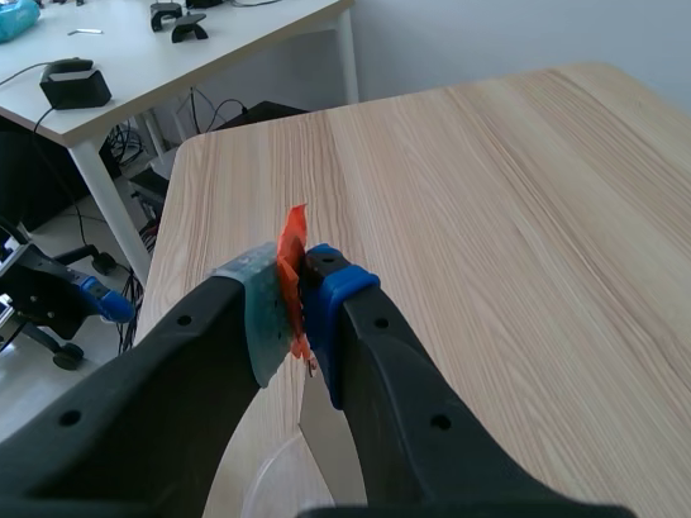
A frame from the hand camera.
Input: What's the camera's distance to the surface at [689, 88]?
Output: Close to 76.3 cm.
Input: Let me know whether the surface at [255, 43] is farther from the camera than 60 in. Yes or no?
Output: No.
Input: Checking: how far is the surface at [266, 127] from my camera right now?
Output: 65.2 cm from the camera.
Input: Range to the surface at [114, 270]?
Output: I'd estimate 159.5 cm.
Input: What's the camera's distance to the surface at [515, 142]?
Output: Around 54.5 cm.
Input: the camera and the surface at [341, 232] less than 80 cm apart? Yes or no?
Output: Yes.
